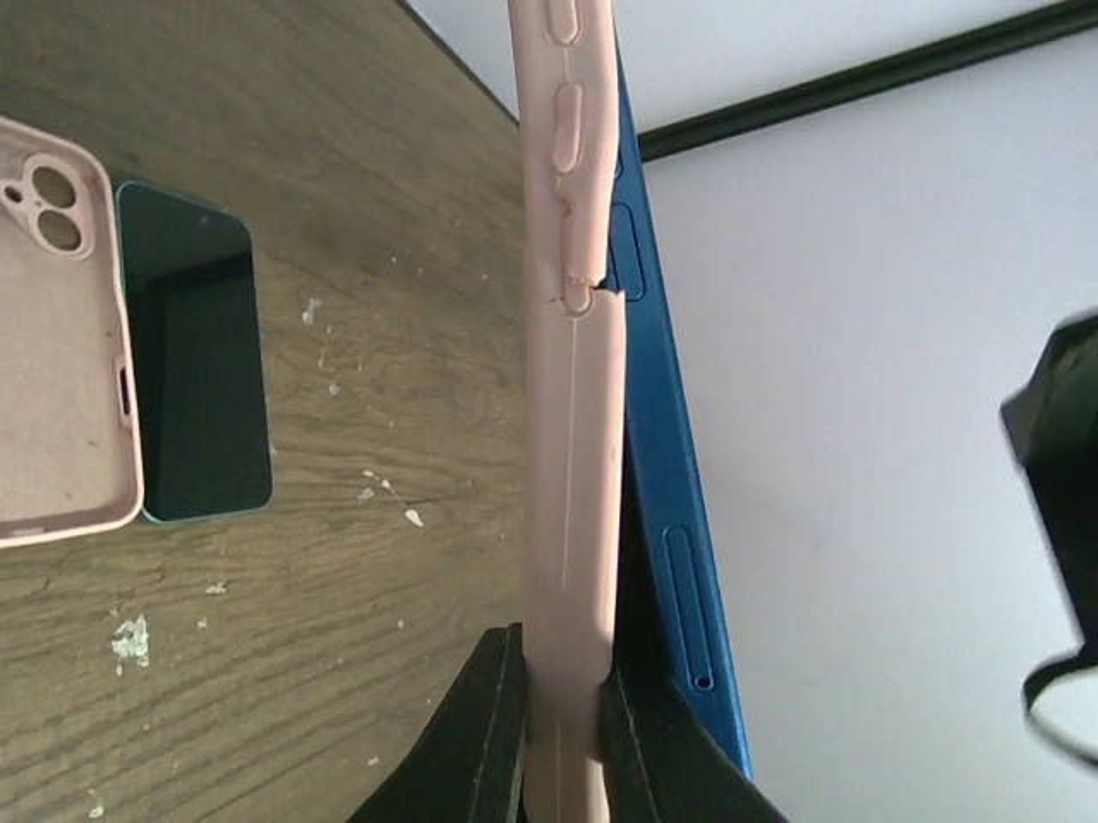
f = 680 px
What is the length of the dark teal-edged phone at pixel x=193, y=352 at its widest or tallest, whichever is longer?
147 millimetres
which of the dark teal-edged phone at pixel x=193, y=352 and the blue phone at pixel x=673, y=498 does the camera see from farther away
the dark teal-edged phone
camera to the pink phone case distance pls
75 millimetres
